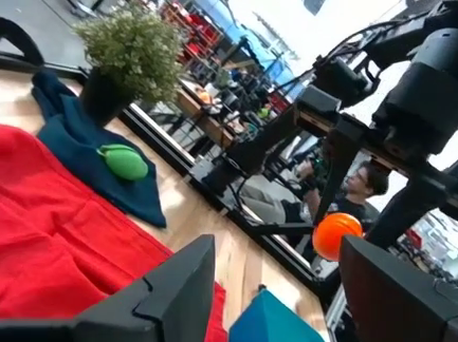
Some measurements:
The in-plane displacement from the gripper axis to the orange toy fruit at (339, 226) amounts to 55 mm to the right and 58 mm down.
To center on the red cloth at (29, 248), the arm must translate left.
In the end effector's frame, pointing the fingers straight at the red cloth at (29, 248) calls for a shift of 200 mm to the left and 87 mm down.
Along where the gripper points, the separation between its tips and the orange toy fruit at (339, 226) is 142 mm.
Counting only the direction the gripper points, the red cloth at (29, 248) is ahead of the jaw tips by 157 mm.
